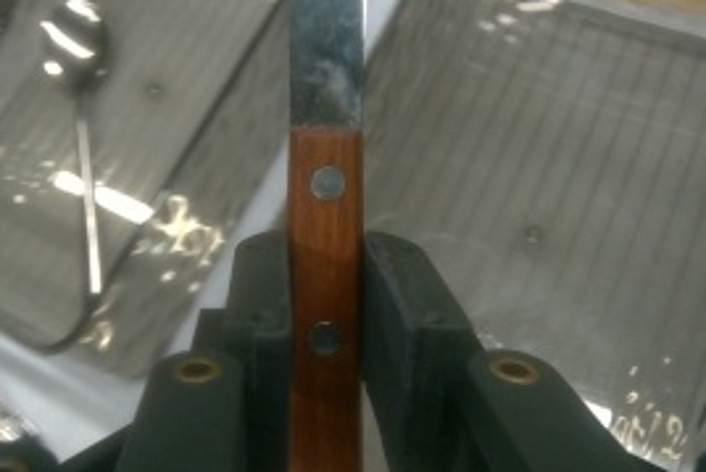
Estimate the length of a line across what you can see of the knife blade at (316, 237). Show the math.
True span ≈ 1.2 cm
Edge pixels: (288, 237), (362, 237)
Span in the image = 362 - 288 = 74 px
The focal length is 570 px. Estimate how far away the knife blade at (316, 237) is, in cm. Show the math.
Depth = focal length · true span / span in the image = 570 · 1.2 / 74 = 9.2 cm
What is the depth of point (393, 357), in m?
0.08
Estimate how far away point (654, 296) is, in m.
0.22
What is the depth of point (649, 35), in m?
0.27
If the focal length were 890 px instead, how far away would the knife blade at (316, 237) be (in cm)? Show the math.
Depth = focal length · true span / span in the image = 890 · 1.2 / 74 = 14.4 cm
